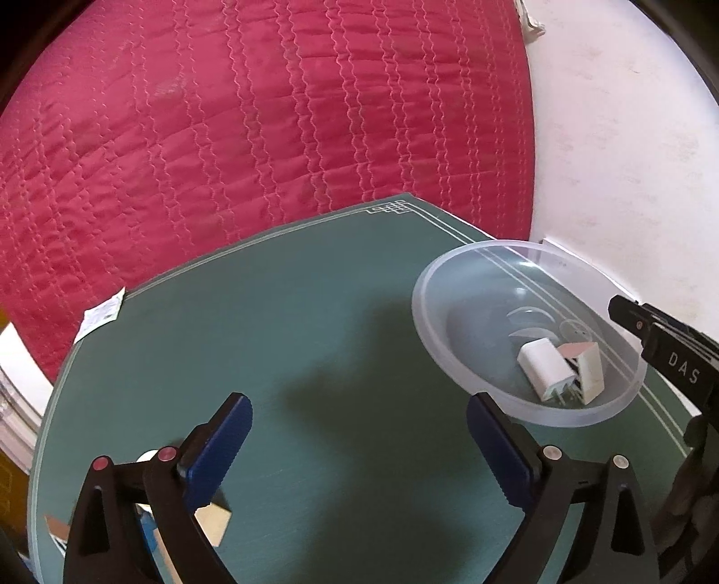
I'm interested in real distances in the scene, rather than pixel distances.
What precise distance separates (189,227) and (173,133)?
0.649 feet

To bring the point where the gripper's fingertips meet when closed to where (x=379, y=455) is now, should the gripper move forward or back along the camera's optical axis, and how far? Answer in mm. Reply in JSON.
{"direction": "forward", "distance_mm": 34}

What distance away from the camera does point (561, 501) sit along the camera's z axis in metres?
0.043

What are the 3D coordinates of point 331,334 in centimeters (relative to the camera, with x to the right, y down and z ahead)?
(-2.8, 1.8, 25.6)

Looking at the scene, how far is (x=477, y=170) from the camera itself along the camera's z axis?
600mm

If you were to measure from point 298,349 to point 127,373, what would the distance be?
0.790 ft

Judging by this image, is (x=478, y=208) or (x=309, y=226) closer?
(x=309, y=226)

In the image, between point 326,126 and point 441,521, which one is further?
point 326,126

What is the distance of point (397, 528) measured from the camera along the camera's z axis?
125mm

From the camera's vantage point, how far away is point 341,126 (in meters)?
0.456

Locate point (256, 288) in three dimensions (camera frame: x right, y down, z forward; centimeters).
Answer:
(-13.6, -3.5, 33.9)

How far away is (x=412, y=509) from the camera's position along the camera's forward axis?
0.133 metres

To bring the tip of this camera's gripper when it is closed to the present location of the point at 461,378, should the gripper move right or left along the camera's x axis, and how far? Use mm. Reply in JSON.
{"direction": "right", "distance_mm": 62}

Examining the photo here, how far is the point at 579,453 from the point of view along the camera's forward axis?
0.129 meters

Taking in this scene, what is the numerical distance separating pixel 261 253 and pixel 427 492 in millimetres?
401

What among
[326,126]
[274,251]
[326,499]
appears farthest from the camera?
[326,126]

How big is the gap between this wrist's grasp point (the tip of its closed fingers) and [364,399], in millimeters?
74

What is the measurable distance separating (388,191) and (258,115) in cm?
32.2

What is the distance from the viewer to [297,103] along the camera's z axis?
397 millimetres

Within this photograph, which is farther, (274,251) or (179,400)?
(274,251)

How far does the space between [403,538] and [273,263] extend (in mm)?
366

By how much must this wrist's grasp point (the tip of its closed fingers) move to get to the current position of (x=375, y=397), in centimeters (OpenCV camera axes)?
(1.0, 2.6, 6.9)

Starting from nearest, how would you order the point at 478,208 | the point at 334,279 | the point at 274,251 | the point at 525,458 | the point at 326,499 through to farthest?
the point at 525,458
the point at 326,499
the point at 334,279
the point at 274,251
the point at 478,208

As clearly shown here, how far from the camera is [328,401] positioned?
202 millimetres

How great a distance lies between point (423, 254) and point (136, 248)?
552mm

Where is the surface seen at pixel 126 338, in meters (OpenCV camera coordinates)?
(-0.359, 0.034, 0.307)

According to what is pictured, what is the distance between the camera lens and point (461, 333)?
0.762 ft
